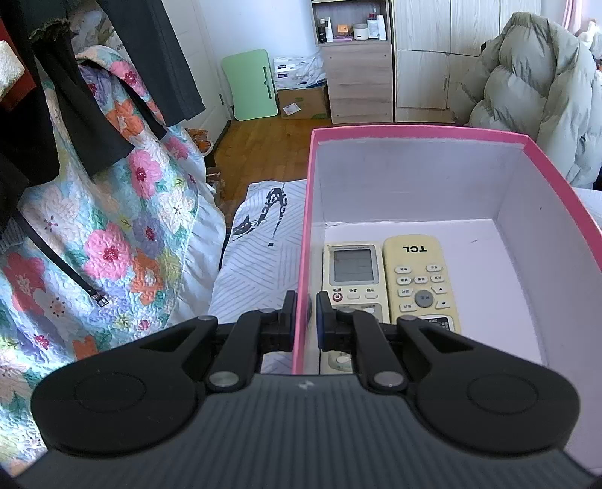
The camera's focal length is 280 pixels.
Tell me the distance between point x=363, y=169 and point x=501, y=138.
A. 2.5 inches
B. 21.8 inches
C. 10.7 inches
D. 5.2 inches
D
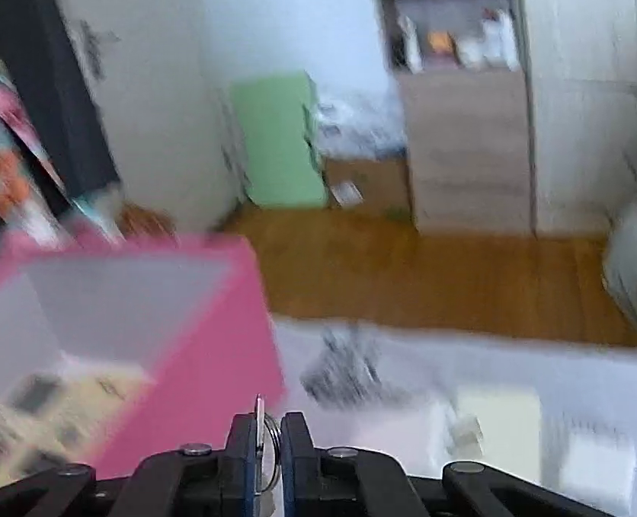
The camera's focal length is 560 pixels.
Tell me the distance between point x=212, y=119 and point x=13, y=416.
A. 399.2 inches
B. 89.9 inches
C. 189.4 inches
B
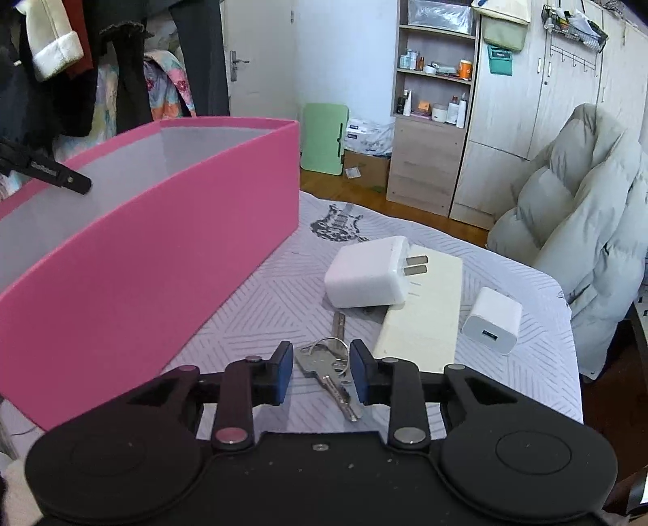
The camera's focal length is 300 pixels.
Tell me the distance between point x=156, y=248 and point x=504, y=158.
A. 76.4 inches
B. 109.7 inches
A
